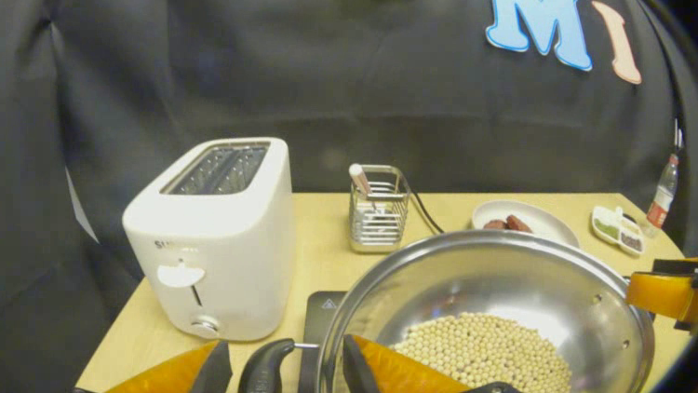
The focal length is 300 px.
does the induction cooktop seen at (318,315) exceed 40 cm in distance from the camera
no
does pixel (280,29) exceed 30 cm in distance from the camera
yes
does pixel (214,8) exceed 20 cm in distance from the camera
yes
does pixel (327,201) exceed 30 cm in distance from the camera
yes
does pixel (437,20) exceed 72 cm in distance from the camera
no
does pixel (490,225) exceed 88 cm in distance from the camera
no
